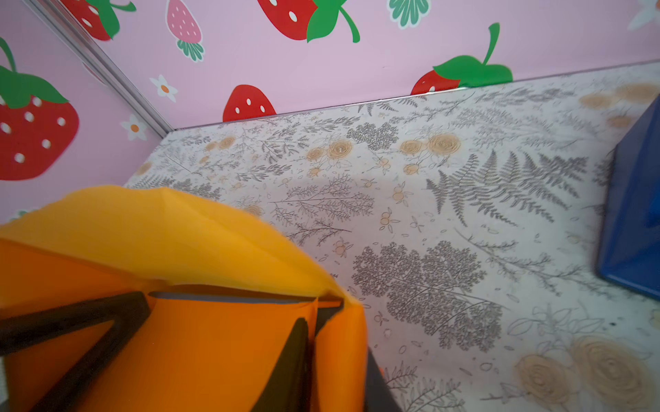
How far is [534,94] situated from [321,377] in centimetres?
41.8

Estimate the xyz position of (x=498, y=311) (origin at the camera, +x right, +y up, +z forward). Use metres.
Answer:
(0.143, -0.086, 0.191)

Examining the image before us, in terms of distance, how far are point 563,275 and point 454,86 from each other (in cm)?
31.6

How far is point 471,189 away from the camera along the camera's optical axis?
10.29 inches

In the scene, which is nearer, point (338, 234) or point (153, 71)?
point (338, 234)

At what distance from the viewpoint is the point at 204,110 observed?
57.4 centimetres

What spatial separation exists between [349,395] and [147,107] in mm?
760

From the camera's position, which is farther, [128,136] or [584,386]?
[128,136]

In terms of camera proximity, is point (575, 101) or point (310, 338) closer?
point (310, 338)

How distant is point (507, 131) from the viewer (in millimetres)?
292

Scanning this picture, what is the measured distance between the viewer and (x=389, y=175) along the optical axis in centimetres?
30.7

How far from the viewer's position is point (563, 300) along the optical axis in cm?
18.3

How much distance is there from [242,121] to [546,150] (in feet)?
1.73

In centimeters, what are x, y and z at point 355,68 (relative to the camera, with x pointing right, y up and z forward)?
(5.2, 22.1, 41.4)

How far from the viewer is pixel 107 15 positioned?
0.45m

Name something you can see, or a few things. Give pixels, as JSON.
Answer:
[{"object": "gift box", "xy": [232, 298]}]

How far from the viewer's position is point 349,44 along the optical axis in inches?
15.28

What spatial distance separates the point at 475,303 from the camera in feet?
0.65
